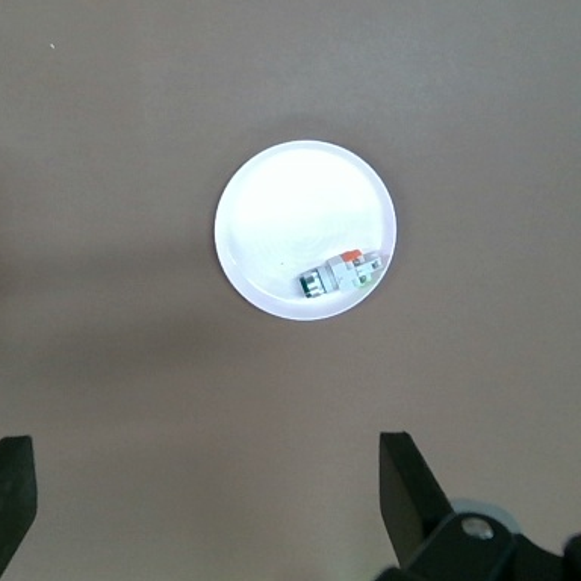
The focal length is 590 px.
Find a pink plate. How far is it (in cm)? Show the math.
Location: (274, 194)
Opposite edges: (214, 230), (397, 230)
Size in pixels = 397 − 214 = 183 px
True size ≈ 18.8 cm
Depth = focal length × true size ÷ size in pixels = 590 × 18.8 ÷ 183 = 60.6 cm
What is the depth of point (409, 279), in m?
0.618
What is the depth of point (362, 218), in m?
0.607
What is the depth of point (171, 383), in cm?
64.2
